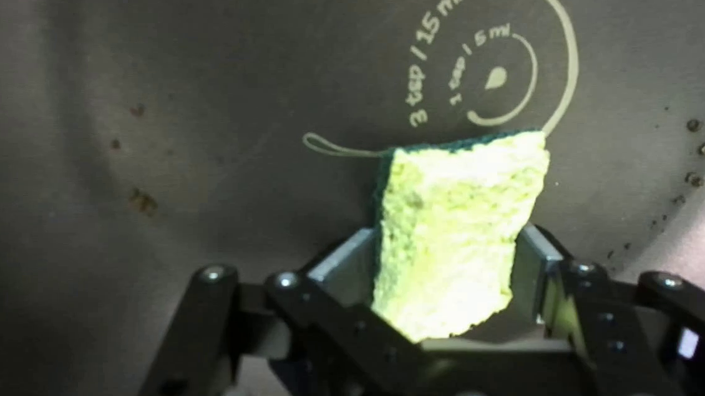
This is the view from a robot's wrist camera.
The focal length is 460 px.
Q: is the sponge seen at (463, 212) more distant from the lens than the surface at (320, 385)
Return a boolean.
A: True
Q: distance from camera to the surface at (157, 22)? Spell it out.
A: One hundred fourteen millimetres.
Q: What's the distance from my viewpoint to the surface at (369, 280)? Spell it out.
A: One hundred fifty-five millimetres.
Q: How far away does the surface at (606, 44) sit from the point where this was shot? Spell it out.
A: One hundred fifty-one millimetres.
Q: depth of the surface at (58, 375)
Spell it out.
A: One hundred forty-five millimetres.
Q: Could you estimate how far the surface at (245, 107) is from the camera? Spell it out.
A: One hundred twenty-eight millimetres.
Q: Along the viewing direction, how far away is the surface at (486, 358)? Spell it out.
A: Ninety-five millimetres.
